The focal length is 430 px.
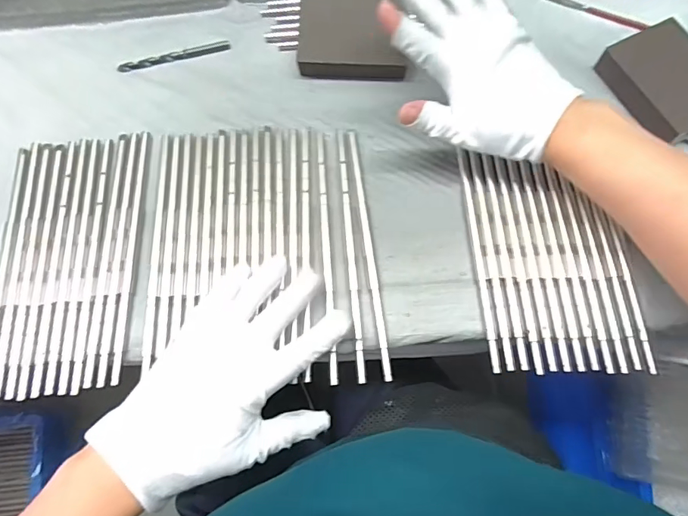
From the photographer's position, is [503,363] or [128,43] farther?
[128,43]

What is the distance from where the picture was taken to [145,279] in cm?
34.3

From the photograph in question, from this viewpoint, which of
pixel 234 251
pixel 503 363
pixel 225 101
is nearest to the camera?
pixel 503 363

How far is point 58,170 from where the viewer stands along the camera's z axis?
374 millimetres

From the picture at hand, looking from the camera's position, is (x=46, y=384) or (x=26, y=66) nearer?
(x=46, y=384)

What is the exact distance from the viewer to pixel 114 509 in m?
0.245

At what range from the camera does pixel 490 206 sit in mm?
345

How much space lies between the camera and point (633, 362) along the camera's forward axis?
304 millimetres

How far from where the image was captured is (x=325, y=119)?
1.244 ft

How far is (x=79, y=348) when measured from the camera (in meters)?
0.329

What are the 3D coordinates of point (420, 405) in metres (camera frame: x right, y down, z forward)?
(0.075, 0.143, 0.414)

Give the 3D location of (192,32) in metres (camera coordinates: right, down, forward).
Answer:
(-0.145, -0.217, 0.415)

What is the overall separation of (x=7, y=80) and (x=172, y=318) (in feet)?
0.956

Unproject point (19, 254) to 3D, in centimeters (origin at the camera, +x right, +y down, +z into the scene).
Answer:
(-26.1, -0.3, 35.1)

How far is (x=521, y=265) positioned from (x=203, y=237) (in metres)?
0.252

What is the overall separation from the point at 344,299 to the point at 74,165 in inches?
10.29

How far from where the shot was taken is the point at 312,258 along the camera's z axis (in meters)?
0.341

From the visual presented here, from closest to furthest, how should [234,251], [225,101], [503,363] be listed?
1. [503,363]
2. [234,251]
3. [225,101]

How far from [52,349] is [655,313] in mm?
456

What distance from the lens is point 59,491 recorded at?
0.241m

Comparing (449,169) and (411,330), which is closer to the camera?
(411,330)

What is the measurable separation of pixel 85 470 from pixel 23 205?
235 mm

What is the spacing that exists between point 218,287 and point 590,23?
1.343ft
